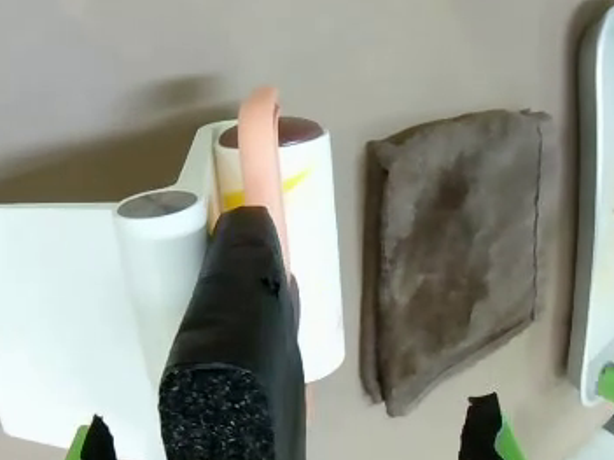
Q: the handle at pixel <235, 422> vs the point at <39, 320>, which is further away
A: The point at <39, 320>.
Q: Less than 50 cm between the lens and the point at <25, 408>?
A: Yes.
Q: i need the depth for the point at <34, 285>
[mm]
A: About 200 mm.
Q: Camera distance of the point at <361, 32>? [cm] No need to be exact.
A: About 31 cm.
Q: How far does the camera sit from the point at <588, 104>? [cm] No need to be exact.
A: About 44 cm.
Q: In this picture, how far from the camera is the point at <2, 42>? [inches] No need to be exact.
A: About 8 in.
